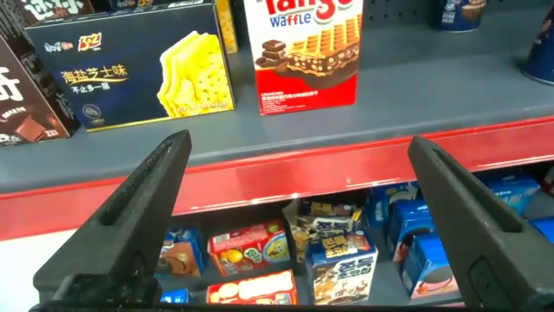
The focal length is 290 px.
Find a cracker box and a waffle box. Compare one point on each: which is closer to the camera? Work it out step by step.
Cracker box: at (305, 31), depth: about 24.2 cm
Waffle box: at (139, 74), depth: about 27.7 cm
Compare the depths: 24.2 < 27.7
Closer to the camera: cracker box
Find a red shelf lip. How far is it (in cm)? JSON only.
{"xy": [283, 176], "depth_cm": 25.1}
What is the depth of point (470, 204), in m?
0.087
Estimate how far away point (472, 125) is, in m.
0.262
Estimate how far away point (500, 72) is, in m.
0.325
